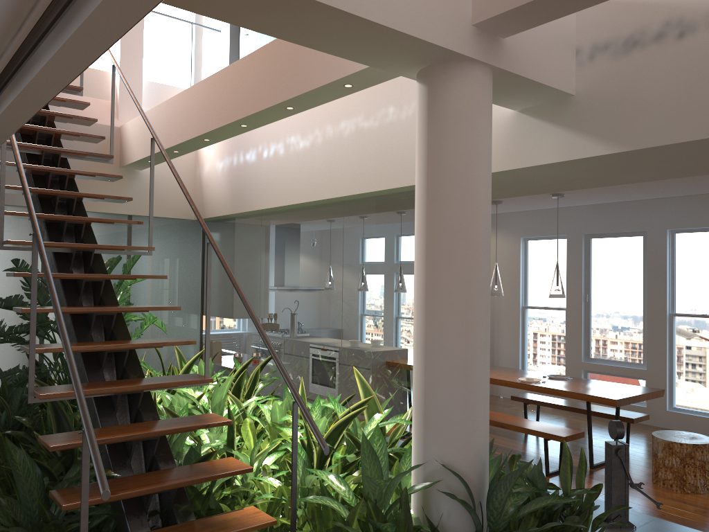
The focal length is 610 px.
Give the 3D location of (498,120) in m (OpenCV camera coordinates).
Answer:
(0.78, -0.79, 3.31)

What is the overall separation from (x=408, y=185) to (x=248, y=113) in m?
1.12

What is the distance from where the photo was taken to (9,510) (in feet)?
8.16

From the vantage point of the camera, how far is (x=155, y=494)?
8.49 feet

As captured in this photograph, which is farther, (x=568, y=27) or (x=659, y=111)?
(x=568, y=27)

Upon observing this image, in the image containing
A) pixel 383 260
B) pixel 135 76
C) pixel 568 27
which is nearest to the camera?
pixel 568 27

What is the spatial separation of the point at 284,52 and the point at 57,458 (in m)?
2.52

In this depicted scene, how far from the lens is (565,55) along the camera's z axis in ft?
9.53

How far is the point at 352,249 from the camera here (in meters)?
4.49

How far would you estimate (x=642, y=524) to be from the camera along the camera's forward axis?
3.33 meters

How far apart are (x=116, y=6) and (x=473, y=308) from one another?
67.0 inches

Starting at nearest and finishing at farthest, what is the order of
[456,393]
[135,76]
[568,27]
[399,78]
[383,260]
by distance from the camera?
[456,393]
[568,27]
[399,78]
[383,260]
[135,76]

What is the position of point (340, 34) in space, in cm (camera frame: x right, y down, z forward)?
(-5, -85, 227)

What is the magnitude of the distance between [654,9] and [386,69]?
120cm

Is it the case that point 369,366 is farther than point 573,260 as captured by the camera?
No

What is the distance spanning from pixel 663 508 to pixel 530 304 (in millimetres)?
4422

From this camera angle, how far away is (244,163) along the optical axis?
5497mm

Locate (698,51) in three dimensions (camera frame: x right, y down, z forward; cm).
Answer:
(142, -88, 252)

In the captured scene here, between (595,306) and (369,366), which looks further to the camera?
(595,306)

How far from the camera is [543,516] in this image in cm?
286

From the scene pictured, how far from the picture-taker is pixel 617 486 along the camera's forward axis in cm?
328

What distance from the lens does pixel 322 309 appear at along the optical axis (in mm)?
4766

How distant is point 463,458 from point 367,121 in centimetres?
247
